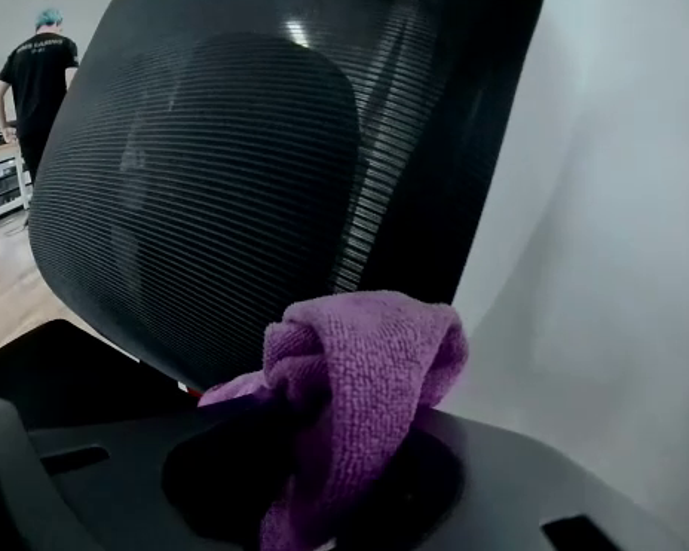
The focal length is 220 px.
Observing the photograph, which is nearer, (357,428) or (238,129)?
(357,428)

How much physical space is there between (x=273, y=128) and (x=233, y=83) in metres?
0.046

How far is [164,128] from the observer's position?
0.114 metres

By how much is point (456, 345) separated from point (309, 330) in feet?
0.202

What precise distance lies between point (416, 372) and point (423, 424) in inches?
0.73

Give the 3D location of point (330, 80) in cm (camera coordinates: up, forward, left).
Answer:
(10.7, 10.1, 0.5)

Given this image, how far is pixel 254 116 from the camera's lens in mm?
110

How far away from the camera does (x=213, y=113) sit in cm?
11.0

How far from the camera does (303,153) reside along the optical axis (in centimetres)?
11.4

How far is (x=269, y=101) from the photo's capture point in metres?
0.107

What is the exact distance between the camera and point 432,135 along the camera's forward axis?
0.102 m

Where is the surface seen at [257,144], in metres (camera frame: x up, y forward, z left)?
(0.077, 0.114, 0.049)

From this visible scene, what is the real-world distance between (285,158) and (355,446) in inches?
5.40

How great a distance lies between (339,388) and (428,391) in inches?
1.75

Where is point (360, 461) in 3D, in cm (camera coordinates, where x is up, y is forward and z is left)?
(-6.0, 6.0, -0.7)

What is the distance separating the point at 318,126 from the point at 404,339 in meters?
0.113

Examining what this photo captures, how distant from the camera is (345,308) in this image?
80 mm

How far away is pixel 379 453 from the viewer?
62mm

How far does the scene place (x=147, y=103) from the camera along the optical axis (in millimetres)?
108
